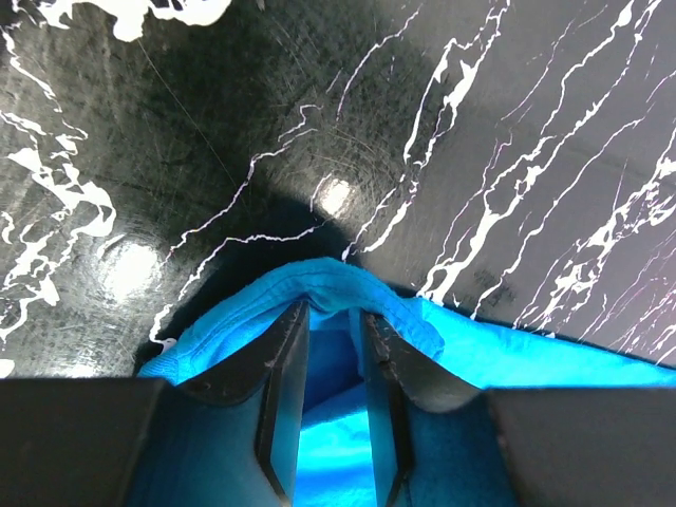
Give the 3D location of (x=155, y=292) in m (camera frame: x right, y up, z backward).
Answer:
(-0.065, -0.012, -0.144)

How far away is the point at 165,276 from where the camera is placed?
0.142m

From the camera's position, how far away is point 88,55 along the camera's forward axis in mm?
102

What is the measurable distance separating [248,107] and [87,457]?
11.2cm

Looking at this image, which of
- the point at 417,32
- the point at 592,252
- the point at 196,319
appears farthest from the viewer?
the point at 592,252

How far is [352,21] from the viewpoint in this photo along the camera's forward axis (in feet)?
0.404

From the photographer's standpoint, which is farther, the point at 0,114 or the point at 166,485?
the point at 0,114

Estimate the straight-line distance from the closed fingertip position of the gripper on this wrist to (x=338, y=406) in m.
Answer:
0.059

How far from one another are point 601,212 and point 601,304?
9.4 cm

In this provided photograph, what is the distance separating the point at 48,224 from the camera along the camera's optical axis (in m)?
0.118

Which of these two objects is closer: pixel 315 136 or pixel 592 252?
pixel 315 136

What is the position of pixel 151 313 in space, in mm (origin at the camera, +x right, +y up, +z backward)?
(-68, -20, -148)

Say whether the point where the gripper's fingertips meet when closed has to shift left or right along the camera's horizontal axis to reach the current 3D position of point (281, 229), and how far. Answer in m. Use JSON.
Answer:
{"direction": "left", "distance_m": 0.019}

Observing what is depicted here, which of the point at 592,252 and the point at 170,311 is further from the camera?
the point at 592,252

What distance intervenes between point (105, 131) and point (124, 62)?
0.063ft

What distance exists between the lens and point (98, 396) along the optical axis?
32 mm

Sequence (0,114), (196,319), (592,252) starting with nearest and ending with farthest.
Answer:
1. (0,114)
2. (196,319)
3. (592,252)

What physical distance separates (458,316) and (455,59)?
13.0cm

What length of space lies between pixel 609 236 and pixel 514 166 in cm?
11.1

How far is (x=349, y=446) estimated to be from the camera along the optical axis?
23.2 cm

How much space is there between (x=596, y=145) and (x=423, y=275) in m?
0.106

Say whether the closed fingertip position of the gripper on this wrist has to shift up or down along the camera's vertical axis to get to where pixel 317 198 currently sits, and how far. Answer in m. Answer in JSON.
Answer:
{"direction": "up", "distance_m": 0.041}

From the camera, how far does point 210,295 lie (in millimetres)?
154

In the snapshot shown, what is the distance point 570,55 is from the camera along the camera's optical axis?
163 mm

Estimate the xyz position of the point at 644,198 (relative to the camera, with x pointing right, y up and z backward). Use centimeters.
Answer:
(18.1, 3.5, -24.1)

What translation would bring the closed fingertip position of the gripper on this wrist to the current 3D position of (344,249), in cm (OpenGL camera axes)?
(0.4, 2.2, -1.9)

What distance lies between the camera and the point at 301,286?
0.145 m
